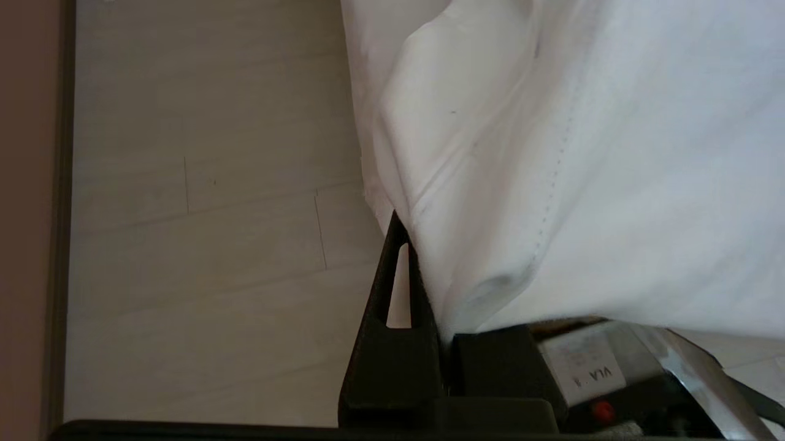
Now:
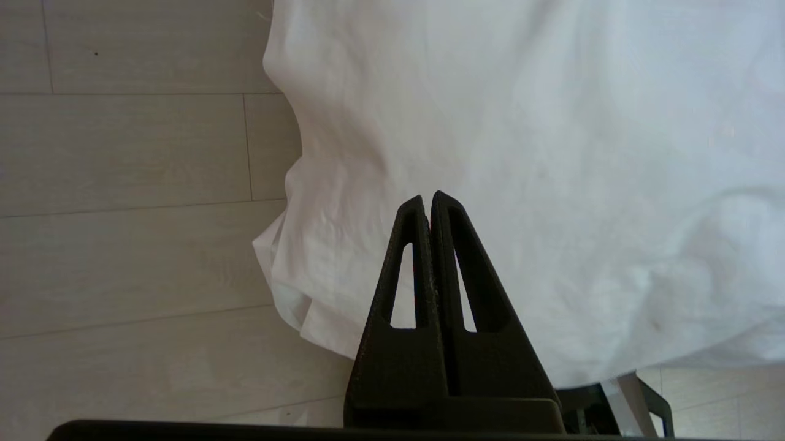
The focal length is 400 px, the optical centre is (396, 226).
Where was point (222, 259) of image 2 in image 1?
[307, 321]
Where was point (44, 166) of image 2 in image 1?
[180, 263]
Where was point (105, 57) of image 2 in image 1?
[221, 183]
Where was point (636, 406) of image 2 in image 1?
[736, 407]
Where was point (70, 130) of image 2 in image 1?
[197, 236]
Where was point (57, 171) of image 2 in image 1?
[189, 265]
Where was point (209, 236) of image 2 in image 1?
[296, 303]
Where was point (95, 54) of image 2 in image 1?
[215, 182]
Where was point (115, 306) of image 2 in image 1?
[226, 370]
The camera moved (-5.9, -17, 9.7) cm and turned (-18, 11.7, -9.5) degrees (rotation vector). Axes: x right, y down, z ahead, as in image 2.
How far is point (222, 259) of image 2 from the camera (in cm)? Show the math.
Same point in image 1: (307, 321)
Lens distortion: small
Without the rotation = (307, 321) rotated by (18, -11.7, 9.5) degrees = (213, 172)
Disparity in y = 172 - 259 = -87 px
Pixels from centre = 172 - 226 = -54 px
Depth = (focal length * move down - pixels from centre * move ahead) / disparity = (400 * (-17) - (-54) * 9.7) / (-87) = (-6800 - (-523.8)) / (-87) = -6276.2 / (-87) = 72.1 cm
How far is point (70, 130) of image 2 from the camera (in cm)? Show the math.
Same point in image 1: (197, 236)
Lens distortion: small
Without the rotation = (197, 236) rotated by (18, -11.7, 9.5) degrees = (77, 50)
Disparity in y = 50 - 130 = -80 px
Pixels from centre = 50 - 226 = -176 px
Depth = (focal length * move down - pixels from centre * move ahead) / disparity = (400 * (-17) - (-176) * 9.7) / (-80) = (-6800 - (-1707.2)) / (-80) = -5092.8 / (-80) = 63.7 cm
